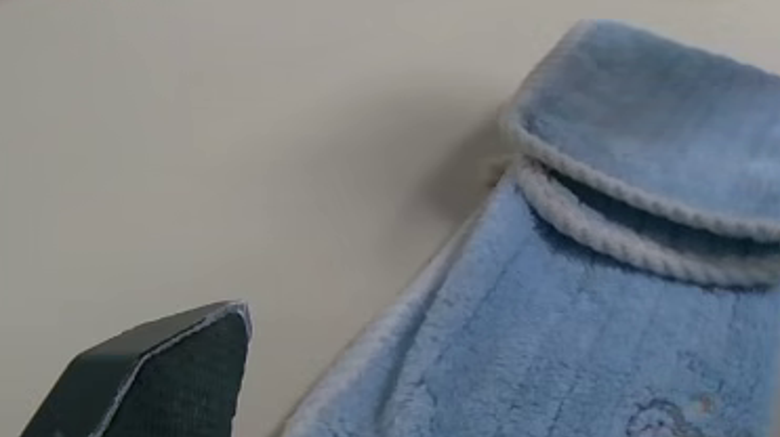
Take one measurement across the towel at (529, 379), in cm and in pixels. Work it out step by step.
Real size ≈ 11.1 cm
Opposite edges: (355, 341), (764, 432)
Size in pixels = sqrt((764 - 355)^2 + (432 - 341)^2) = 419 px
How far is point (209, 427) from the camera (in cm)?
8.9
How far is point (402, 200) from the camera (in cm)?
30.8
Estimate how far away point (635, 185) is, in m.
0.281
